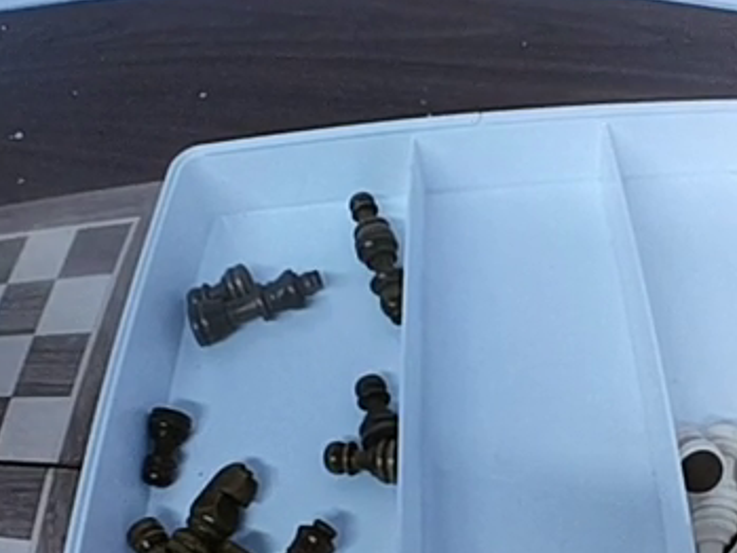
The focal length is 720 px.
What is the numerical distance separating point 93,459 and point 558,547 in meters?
0.15

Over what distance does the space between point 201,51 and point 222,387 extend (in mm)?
268

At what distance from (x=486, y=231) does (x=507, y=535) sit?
12.9 centimetres

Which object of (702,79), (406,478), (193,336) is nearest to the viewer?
(406,478)

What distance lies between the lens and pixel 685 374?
0.23 metres

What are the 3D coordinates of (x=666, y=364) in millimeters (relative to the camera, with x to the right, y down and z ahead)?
(105, 31, 238)

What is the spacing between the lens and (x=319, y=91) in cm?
39.1

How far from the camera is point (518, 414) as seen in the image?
239 mm

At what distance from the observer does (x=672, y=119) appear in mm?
272

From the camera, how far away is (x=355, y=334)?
0.27m

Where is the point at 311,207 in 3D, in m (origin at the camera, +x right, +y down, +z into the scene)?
(-0.026, -0.031, 0.322)

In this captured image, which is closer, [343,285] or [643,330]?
[643,330]

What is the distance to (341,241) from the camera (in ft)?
1.00

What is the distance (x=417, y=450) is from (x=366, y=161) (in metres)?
0.13

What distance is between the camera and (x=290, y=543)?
224 millimetres

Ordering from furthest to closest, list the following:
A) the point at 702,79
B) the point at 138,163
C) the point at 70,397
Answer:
the point at 138,163 > the point at 702,79 > the point at 70,397

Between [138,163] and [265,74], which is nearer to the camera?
[138,163]

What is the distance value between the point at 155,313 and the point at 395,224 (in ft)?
0.35

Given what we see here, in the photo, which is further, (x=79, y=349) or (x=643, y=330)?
(x=79, y=349)

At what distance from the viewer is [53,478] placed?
23.4cm

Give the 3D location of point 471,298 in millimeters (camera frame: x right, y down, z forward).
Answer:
(40, 9, 274)

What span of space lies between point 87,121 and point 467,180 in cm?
26.0

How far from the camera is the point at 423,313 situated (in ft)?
0.88
